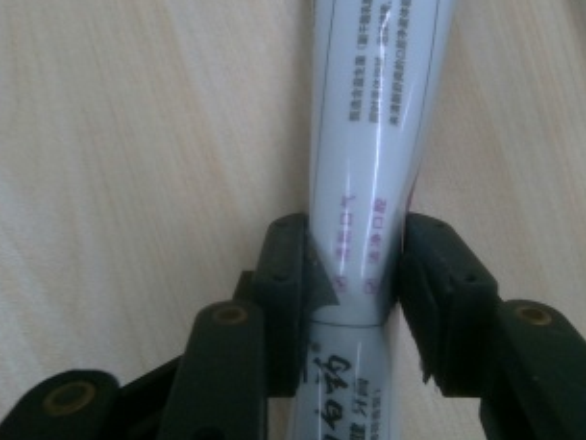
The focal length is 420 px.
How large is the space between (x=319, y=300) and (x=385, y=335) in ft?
0.05

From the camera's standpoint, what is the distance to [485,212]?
127 mm

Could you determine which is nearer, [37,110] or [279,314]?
[279,314]

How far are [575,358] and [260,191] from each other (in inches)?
3.27

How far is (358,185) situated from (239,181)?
0.05 m

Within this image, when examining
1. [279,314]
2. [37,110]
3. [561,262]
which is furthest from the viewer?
[561,262]

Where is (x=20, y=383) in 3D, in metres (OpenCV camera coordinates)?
(-0.069, 0.041, 0.109)

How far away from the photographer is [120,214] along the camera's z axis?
4.42 inches

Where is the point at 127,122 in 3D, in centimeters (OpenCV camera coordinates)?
(-4.4, -2.6, 11.3)

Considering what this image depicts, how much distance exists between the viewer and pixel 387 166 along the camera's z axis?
0.256 ft

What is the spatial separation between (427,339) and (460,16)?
10.3 cm

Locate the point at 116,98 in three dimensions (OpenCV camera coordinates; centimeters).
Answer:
(-4.6, -3.2, 11.2)

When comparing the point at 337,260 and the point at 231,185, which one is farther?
the point at 231,185

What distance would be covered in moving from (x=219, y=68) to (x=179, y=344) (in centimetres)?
7.6

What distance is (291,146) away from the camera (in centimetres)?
11.9

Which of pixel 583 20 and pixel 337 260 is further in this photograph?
pixel 583 20

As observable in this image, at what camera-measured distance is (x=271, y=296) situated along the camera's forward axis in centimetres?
7.0

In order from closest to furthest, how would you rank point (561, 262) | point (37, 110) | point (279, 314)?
point (279, 314), point (37, 110), point (561, 262)

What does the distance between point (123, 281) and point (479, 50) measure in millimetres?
125

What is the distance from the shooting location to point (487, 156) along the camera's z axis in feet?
0.42

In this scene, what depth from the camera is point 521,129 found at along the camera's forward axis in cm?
12.9

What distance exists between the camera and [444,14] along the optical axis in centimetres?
8.0

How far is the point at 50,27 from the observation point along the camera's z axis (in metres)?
0.11
